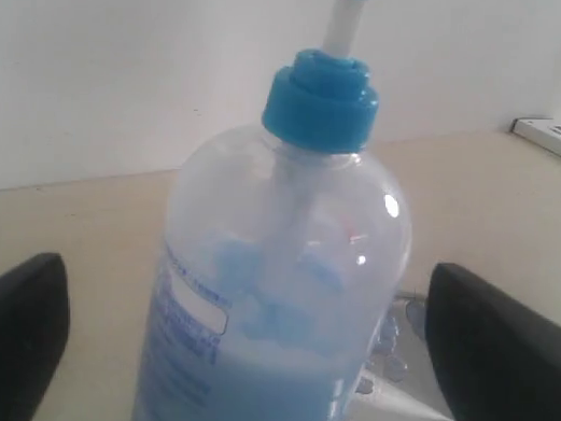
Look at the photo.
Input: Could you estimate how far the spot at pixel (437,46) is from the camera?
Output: 67.7 centimeters
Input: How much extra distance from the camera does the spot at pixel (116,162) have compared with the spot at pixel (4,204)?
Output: 6.4 centimeters
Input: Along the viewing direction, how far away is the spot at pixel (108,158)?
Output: 48.5 centimeters
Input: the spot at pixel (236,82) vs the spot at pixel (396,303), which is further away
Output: the spot at pixel (236,82)
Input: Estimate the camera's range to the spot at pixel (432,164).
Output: 70.5 centimeters
